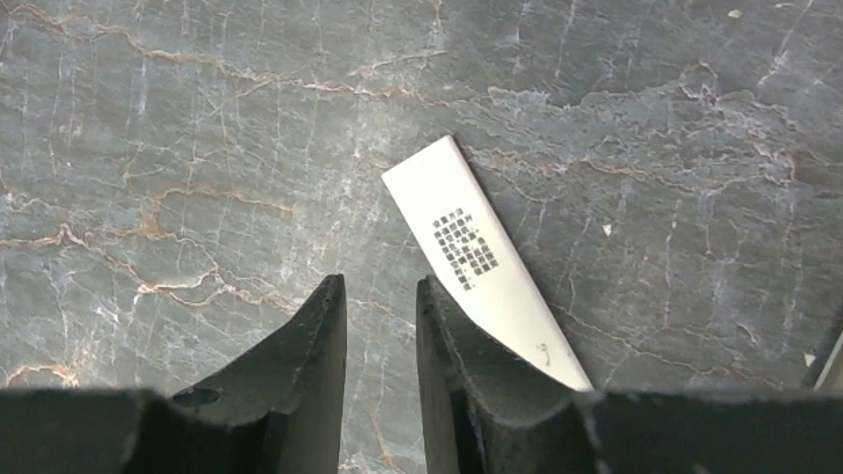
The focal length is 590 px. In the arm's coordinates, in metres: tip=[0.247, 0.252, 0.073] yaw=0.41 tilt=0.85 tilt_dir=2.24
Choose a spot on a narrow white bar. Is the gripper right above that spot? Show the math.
Narrow white bar: at (435, 191)
Where the gripper would land: (431, 254)
Error right in the picture ~ 0.002 m
Error up in the picture ~ 0.022 m
Picture right, in the arm's axes = (cos(yaw), sin(yaw)) = (cos(0.41), sin(0.41)) = (0.917, 0.399)
Picture up, in the arm's axes = (-sin(yaw), cos(yaw)) = (-0.399, 0.917)
Move = error right * picture right + error up * picture up = 0.002 * (0.917, 0.399) + 0.022 * (-0.399, 0.917) = (-0.007, 0.021) m
Goal = tip + move = (0.247, 0.252) + (-0.007, 0.021) = (0.240, 0.273) m
Distance to move = sqrt((-0.007)**2 + 0.021**2) = 0.022 m
Lined up (within 0.02 m)? 0.022 >= 0.02, so no
